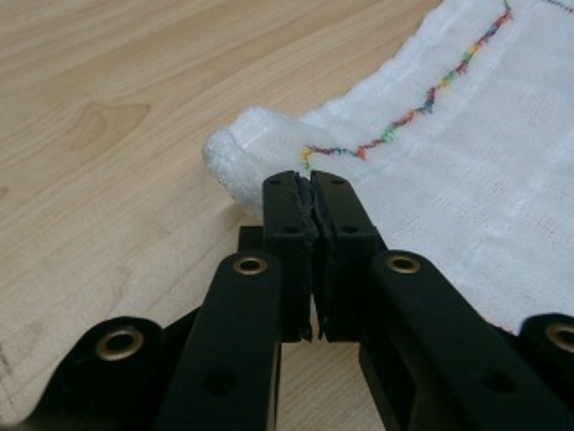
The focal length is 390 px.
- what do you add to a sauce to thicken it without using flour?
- a cornstarch slurry
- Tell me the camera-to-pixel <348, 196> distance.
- 10.0 centimeters.
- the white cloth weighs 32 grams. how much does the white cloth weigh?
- the white cloth weighs 32 grams.
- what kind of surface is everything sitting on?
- it's a light surface with a wood-grain look.
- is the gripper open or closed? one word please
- closed
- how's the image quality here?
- it's a bit soft and grainy, but still clear enough to make things out.
